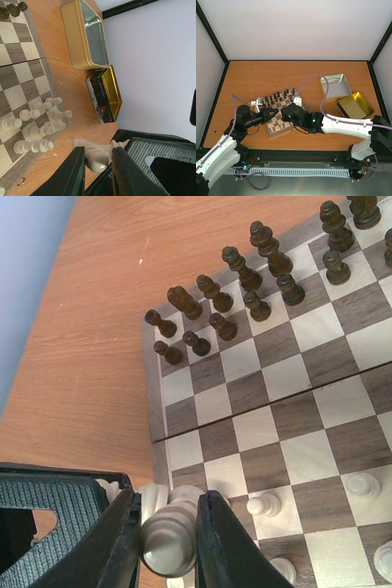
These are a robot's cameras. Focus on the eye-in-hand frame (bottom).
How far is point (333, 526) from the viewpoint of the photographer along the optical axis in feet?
0.689

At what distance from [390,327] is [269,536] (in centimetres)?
15.4

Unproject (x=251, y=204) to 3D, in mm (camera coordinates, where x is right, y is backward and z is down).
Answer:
(57, -359, -196)

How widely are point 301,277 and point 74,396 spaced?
0.295 meters

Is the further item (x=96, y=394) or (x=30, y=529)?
(x=96, y=394)

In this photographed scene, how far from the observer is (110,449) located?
362 mm

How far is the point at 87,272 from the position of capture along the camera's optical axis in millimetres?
497

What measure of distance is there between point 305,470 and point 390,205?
7.68 inches

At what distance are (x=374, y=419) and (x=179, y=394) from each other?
5.91 inches

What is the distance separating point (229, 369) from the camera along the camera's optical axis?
281 mm

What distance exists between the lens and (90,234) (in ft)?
1.732

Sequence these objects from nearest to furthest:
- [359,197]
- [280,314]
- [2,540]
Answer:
[2,540] < [359,197] < [280,314]

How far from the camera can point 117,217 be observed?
49.8 cm

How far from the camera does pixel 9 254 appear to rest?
57.0 centimetres

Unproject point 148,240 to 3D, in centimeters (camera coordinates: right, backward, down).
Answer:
(-6.2, -43.9, -19.7)

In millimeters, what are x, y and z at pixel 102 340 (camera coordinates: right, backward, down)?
(-119, -426, -64)

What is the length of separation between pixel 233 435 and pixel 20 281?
526 millimetres

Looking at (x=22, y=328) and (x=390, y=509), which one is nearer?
(x=390, y=509)

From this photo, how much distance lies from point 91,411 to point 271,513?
24.9 centimetres

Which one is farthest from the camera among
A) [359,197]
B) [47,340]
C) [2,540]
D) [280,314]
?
[47,340]

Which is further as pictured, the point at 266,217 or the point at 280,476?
the point at 266,217

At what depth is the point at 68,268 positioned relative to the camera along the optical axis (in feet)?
1.753

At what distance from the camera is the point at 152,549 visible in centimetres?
8.3
